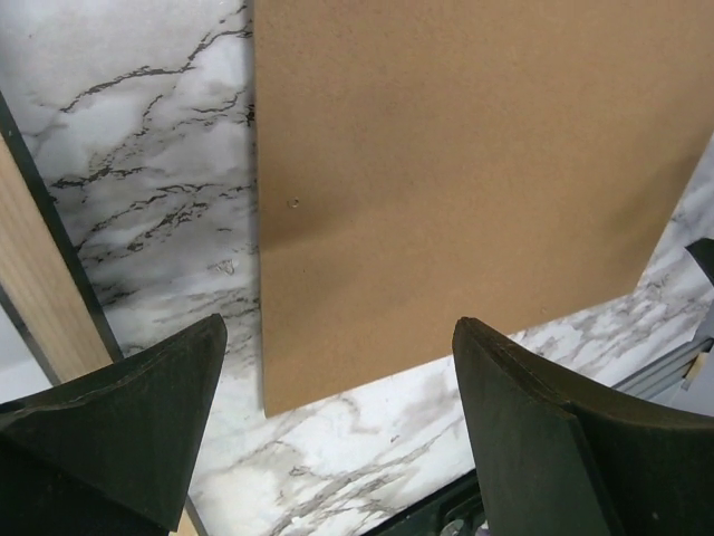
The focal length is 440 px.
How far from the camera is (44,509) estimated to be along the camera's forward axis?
65 millimetres

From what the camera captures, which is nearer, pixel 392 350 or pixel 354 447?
pixel 392 350

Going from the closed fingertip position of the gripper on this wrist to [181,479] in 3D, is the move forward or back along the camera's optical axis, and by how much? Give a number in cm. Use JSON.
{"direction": "back", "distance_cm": 3.8}

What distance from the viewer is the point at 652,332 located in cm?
43.2

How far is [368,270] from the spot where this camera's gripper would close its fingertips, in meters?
0.058

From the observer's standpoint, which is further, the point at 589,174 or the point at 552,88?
the point at 589,174

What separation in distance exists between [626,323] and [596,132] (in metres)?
0.226

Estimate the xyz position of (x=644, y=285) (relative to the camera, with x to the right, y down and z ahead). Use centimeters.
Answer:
(24.0, 1.0, 36.6)

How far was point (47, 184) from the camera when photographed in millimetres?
125

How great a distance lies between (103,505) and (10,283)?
0.258 ft

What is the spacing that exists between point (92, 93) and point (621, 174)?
0.902 ft

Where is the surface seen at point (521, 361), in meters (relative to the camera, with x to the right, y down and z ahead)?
(0.037, 0.020, 0.100)

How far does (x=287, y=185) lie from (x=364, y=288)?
0.067 metres

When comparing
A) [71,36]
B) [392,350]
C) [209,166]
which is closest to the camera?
[71,36]

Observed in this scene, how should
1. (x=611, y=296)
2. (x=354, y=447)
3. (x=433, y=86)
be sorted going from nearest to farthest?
(x=433, y=86)
(x=354, y=447)
(x=611, y=296)

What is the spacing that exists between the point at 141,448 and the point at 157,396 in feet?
0.038

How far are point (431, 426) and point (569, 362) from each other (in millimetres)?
146

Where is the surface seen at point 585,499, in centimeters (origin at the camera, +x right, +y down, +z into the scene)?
(3.4, 3.4, 6.6)

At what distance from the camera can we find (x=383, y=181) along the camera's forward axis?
7.16 inches

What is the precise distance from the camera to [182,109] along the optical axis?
133 millimetres

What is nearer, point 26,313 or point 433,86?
point 26,313

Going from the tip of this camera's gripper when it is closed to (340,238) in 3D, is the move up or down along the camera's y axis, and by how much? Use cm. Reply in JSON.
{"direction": "up", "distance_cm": 3.4}

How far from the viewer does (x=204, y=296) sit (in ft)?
0.555

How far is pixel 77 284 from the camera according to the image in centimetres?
14.1

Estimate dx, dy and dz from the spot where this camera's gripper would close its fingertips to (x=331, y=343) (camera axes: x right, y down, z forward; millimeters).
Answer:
(-7, 16, 66)

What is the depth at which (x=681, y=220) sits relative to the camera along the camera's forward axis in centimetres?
33.8

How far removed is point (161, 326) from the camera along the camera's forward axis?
16.7 centimetres
